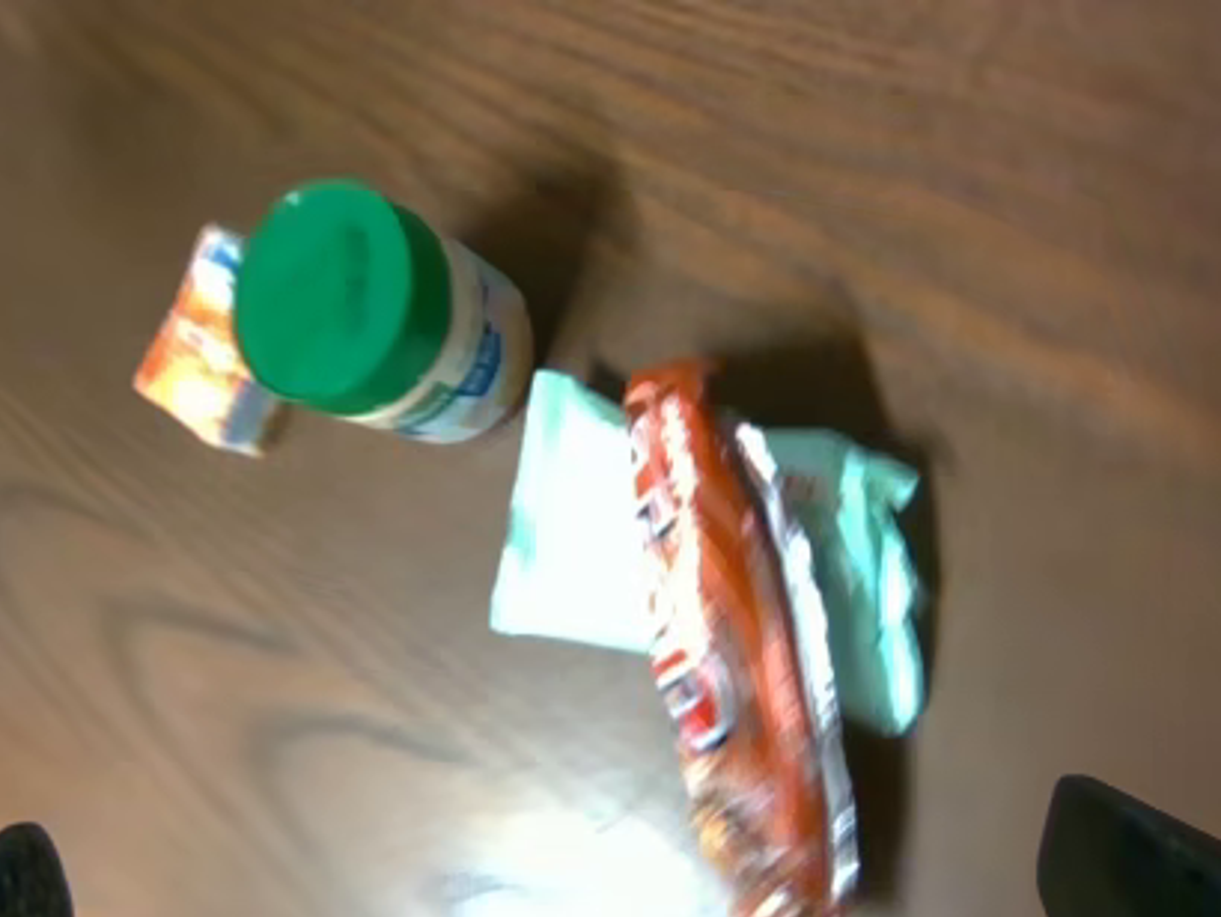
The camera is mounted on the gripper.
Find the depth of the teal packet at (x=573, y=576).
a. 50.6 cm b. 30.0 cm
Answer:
b
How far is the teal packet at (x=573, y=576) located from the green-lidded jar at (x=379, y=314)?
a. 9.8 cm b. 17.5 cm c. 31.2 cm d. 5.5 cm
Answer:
a
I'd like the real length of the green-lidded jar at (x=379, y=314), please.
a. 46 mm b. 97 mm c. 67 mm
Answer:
b
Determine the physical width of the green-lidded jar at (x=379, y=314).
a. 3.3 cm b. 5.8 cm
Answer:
b
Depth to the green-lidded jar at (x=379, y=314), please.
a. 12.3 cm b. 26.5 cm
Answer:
b
